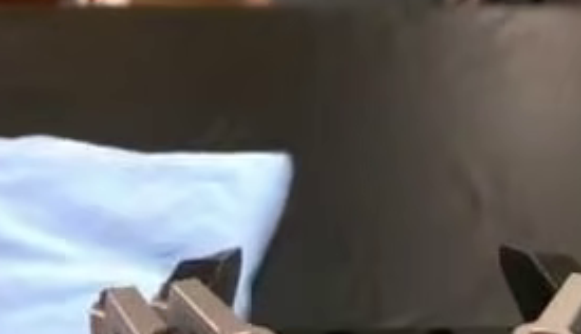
Q: Is point (258, 91) nearer the camera than point (362, 206), or is it the reverse?
A: Point (362, 206).
Q: Say the depth of point (263, 242). In millimeters, please.
A: 379mm.
Q: Please report the distance between the lens and point (465, 187). In millimeters, please.
A: 424mm.
Q: How far from the camera would you say point (155, 193) is, in millimeters?
A: 388mm.
Q: camera to point (417, 237) distance pls
In millimeters, please.
A: 390mm.
Q: Range to point (214, 172), in millimeters?
A: 399mm.
